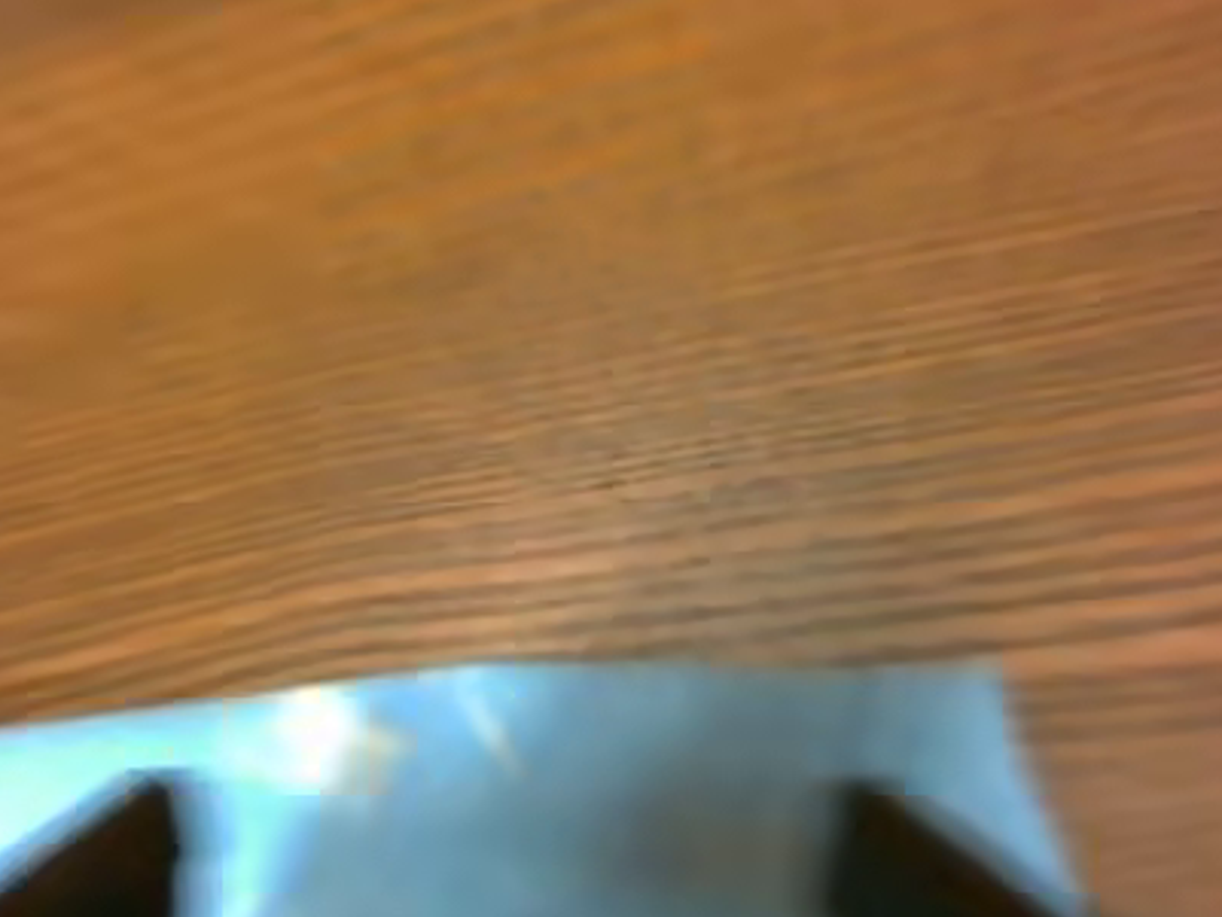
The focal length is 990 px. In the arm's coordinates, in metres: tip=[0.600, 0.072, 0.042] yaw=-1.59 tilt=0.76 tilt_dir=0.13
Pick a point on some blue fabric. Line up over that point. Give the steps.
Blue fabric: pixel (510, 836)
Going straight down, the gripper lands at: (549, 813)
Offset right in the image ≈ -0.006 m
Offset up in the image ≈ -0.003 m
Image right, in the arm's axes = (cos(yaw), sin(yaw)) = (cos(-1.59), sin(-1.59)) = (-0.019, -1.000)
Image up, in the arm's axes = (-sin(yaw), cos(yaw)) = (1.000, -0.019)
Move = offset right × image right + offset up × image up = -0.006 × (-0.019, -1.000) + (-0.003) × (1.000, -0.019) = (-0.003, 0.006) m
Target = tip + move = (0.600, 0.072) + (-0.003, 0.006) = (0.597, 0.078) m
Length of the move = √((-0.003)² + 0.006²) = 0.007 m
Lined up to begin with (within 0.02 m)? 0.007 < 0.02, so yes
